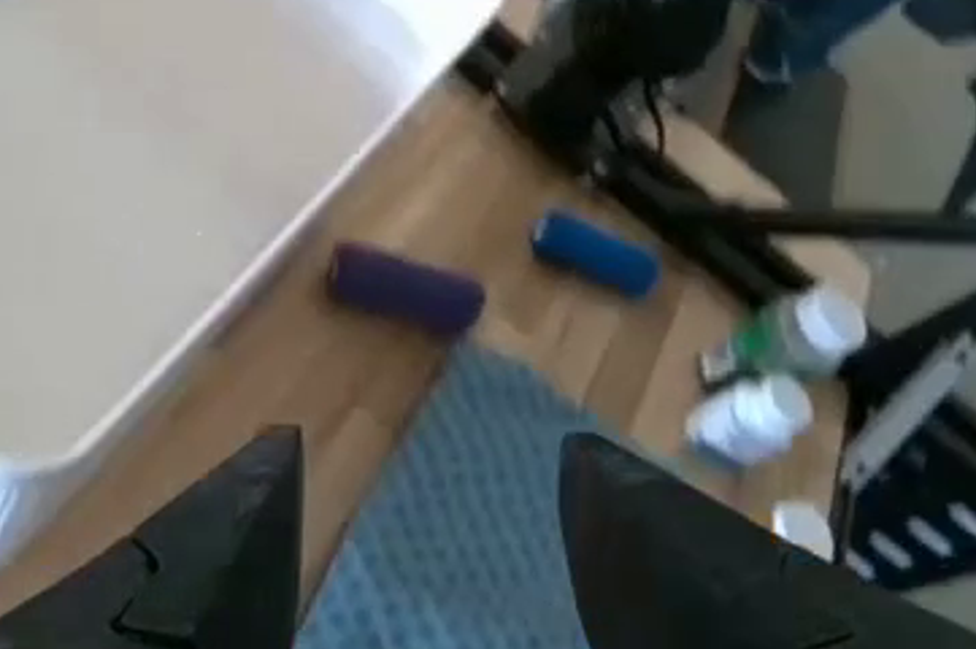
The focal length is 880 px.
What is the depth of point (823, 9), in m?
2.739
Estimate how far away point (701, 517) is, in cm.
8.1
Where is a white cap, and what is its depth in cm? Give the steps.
Pixel: (825, 312)
Edges: (803, 294), (857, 347)
Span in the image = √((857 − 803)² + (347 − 294)²) = 76 px
Physical span ≈ 5.3 cm
Depth = focal length × physical span / span in the image = 880 × 5.3 / 76 = 61.4 cm
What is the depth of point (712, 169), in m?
0.854
